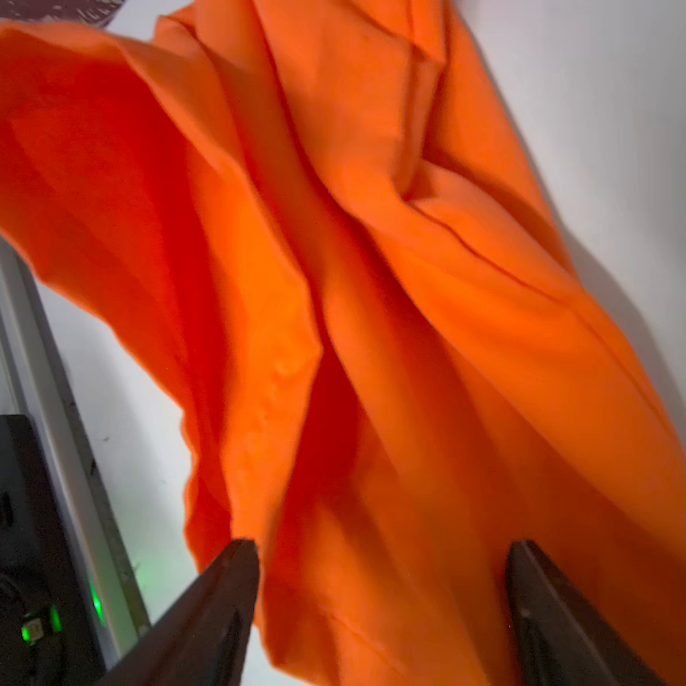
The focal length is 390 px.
**If I want the fingers aimed exactly at the cloth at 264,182, how do I shift them without going forward?**
1.2 in to the left, 3.0 in up.

**Give me the depth of the cloth.**
4.2 in.

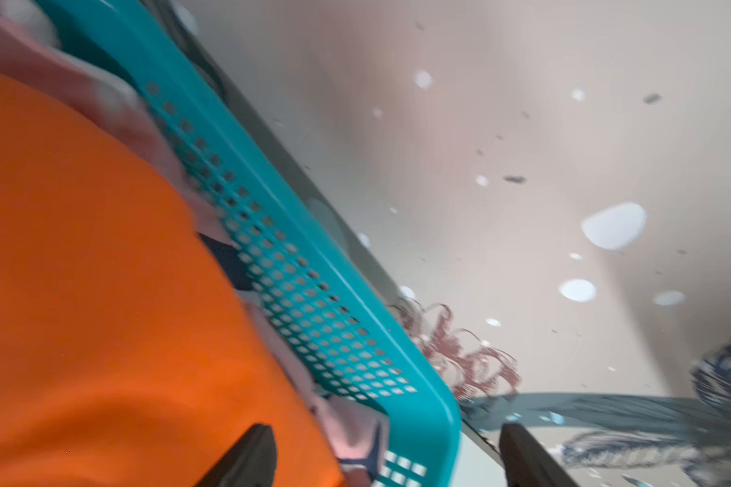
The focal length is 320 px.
**Give me the depth of the cloth at 110,371.**
4.7 in.

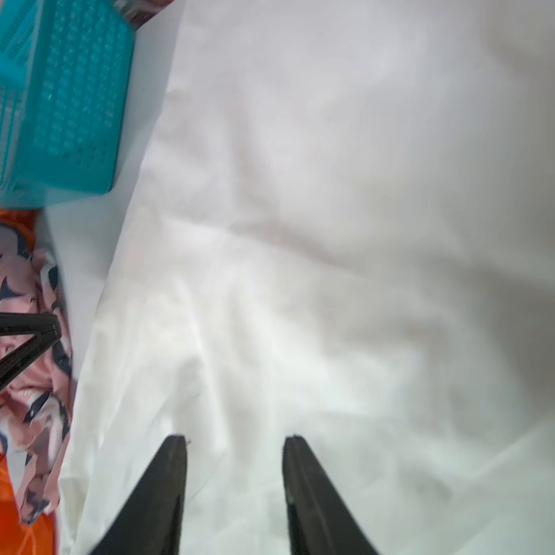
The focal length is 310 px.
**Give me the depth of the teal basket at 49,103.**
11.8 in.

